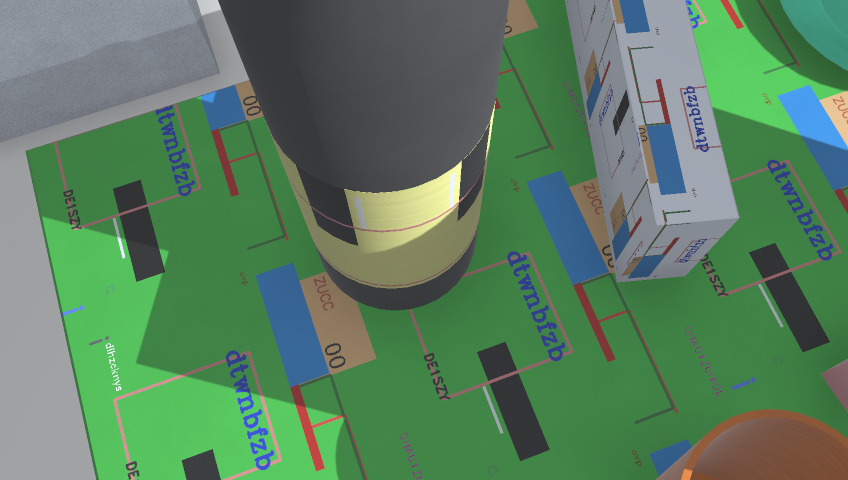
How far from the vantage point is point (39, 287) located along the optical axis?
137.6 cm

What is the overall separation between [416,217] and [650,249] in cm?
13.4

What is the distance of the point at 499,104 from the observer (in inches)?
18.83

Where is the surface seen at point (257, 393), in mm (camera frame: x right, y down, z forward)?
(-86, 79, 420)

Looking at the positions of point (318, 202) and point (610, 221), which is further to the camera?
point (610, 221)

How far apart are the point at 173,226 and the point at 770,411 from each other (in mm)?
316

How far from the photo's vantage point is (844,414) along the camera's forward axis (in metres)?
0.413

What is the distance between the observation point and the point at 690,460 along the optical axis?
0.984ft

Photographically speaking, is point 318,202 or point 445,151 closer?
point 445,151

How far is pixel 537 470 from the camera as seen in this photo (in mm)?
405

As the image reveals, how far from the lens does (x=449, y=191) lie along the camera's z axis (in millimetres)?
310

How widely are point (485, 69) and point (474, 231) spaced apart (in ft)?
0.516

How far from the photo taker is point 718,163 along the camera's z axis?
369mm

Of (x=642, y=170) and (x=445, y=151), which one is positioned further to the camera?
(x=642, y=170)

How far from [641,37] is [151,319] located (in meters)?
0.290

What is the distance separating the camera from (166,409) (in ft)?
1.372

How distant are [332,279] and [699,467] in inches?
8.10

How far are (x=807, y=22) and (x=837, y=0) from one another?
36 mm

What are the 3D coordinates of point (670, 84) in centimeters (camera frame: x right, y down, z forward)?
(11.6, -7.3, 38.4)

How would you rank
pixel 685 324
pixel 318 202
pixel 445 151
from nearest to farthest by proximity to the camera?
pixel 445 151
pixel 318 202
pixel 685 324

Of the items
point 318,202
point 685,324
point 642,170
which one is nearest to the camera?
point 318,202

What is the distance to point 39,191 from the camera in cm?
46.2

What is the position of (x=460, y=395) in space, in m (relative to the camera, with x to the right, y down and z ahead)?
(0.019, 0.080, 0.419)
